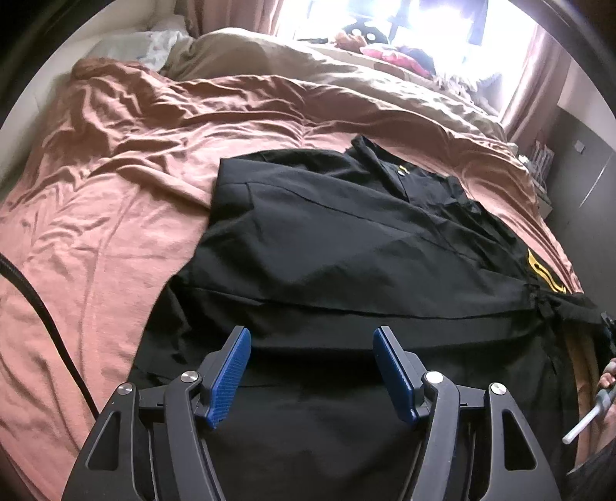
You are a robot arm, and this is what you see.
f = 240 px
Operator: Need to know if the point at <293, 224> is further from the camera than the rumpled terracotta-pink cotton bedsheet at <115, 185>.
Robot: no
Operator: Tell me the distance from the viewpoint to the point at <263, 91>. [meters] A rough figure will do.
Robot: about 0.48 meters
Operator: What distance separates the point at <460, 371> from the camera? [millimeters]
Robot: about 164 millimeters
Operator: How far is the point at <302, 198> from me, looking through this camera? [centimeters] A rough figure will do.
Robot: about 24 centimeters
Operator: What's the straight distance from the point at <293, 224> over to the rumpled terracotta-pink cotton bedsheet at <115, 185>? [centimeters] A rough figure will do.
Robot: about 30 centimeters
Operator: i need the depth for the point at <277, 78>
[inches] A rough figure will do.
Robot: about 19 inches
